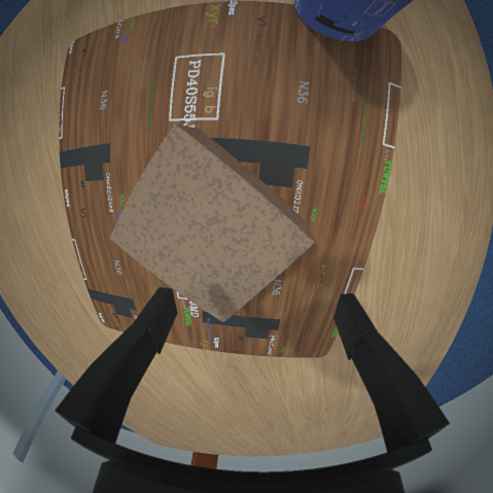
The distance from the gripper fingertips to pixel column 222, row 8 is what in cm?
23.3 cm

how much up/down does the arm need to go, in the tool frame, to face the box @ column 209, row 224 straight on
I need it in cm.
up: 2.9 cm

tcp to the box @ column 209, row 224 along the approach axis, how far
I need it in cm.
4.4 cm

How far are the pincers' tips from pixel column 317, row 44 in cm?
20.1 cm

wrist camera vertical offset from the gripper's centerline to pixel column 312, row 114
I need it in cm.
up: 10.8 cm

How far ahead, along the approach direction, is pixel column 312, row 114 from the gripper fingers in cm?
9.1 cm

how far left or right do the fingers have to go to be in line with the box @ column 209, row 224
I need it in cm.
left: 3.1 cm

